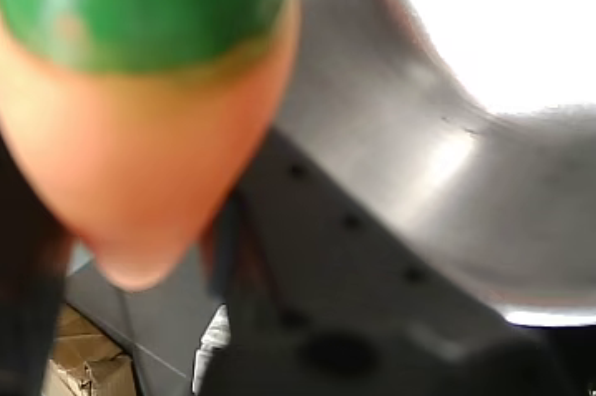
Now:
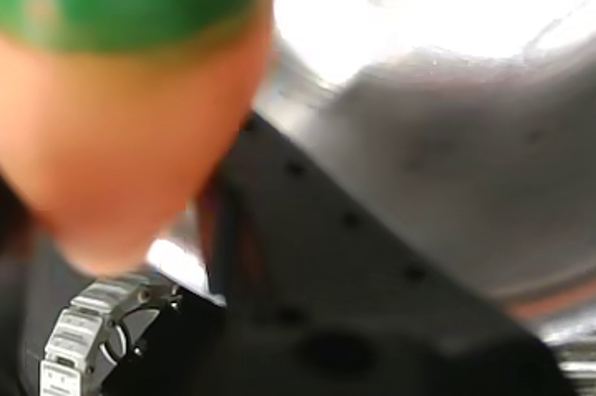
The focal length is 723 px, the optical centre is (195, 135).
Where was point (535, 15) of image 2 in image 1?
out of view
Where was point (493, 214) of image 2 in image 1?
out of view
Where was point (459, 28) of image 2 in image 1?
[585, 69]
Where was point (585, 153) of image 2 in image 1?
out of view
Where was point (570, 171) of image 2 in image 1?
out of view
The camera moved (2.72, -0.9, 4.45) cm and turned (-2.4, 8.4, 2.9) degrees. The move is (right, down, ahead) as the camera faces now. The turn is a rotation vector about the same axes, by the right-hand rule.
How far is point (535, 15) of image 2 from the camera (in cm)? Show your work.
In image 1: out of view, so can't triangulate
Estimated depth: about 19.2 cm
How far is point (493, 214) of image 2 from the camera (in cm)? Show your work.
In image 1: out of view, so can't triangulate
Estimated depth: about 17.5 cm
